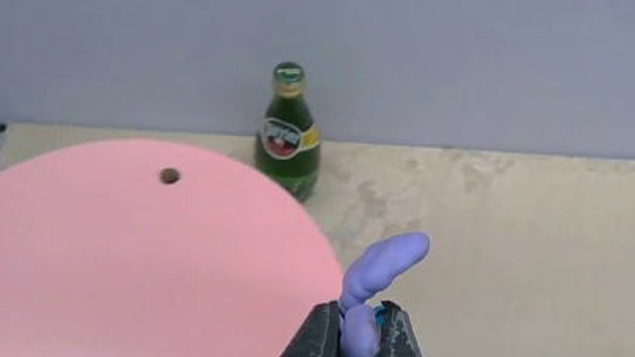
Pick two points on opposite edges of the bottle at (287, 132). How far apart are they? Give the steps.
True span ≈ 5.3 cm
Opposite edges: (259, 132), (317, 132)
Span in the image = 317 − 259 = 58 px
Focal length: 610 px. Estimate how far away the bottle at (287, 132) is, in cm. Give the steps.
Depth = focal length × true span ÷ span in the image = 610 × 5.3 ÷ 58 = 55.7 cm
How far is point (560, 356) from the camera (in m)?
0.63
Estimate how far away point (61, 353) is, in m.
0.21
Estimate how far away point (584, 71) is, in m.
0.62
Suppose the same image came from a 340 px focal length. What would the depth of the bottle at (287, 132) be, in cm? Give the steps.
Depth = focal length × true span ÷ span in the image = 340 × 5.3 ÷ 58 = 31.1 cm
